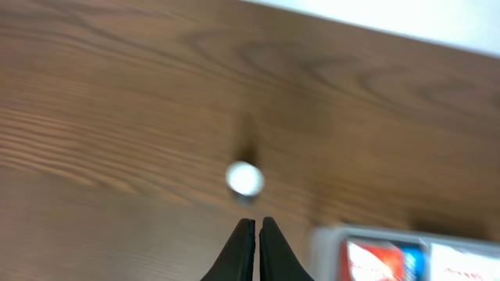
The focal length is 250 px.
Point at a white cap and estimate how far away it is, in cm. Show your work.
Location: (244, 175)
Edges: (238, 192), (252, 165)
Size in pixels = √((252 - 238)² + (192 - 165)²) = 30 px
Physical size ≈ 3.0 cm
Distance = focal length · physical size / size in pixels = 250 · 3.0 / 30 = 25.0 cm
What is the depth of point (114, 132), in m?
0.364
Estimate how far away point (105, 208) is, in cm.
34.0
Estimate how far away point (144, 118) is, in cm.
37.2
